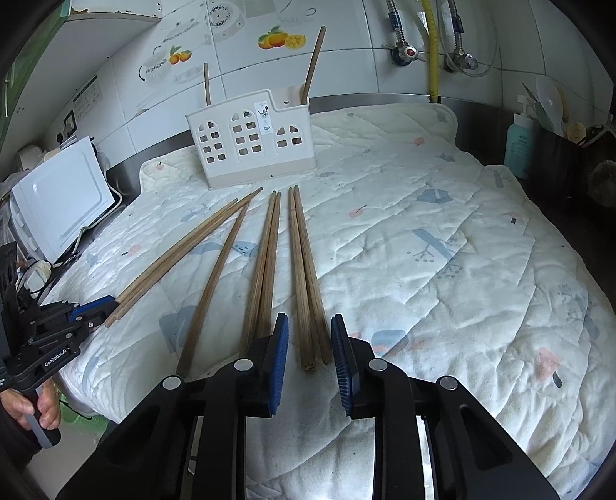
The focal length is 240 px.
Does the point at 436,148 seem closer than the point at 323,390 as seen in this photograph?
No

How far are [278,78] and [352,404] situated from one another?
1.795ft

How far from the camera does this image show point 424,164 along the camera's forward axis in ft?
1.042

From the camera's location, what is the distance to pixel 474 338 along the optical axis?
4.21 inches

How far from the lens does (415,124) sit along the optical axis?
392 millimetres

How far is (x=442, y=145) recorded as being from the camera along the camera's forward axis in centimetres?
39.3

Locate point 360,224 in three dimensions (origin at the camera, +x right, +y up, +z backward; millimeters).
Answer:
(49, 35, -214)

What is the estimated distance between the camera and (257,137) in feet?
1.031

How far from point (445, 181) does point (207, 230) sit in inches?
11.82

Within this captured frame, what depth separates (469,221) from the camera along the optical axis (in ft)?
0.621

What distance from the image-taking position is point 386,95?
37.6 centimetres

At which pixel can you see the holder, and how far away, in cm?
(250,140), 31.7 cm

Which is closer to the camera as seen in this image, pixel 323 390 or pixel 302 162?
pixel 323 390

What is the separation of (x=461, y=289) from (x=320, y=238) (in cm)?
12.4

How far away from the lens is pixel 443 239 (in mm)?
177

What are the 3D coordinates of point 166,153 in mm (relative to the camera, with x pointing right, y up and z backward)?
(-367, 284, -492)

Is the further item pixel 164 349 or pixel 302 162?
pixel 302 162

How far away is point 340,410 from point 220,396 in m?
0.065
